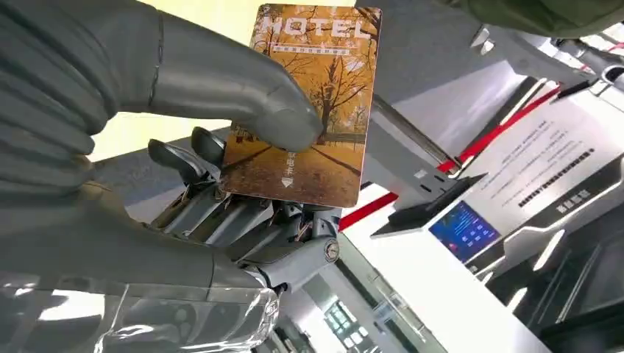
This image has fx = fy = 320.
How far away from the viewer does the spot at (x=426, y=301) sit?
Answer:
Approx. 3.16 m
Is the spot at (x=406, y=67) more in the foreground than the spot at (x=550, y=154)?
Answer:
Yes
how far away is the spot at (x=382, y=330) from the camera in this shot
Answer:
Approx. 3.69 m
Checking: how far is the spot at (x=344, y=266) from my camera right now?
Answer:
Approx. 3.91 m
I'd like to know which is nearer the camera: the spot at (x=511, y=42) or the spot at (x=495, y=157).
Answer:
The spot at (x=511, y=42)
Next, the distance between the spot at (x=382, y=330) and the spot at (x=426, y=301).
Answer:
Approx. 0.83 m
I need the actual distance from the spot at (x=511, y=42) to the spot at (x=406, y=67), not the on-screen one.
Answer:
Approx. 0.99 m
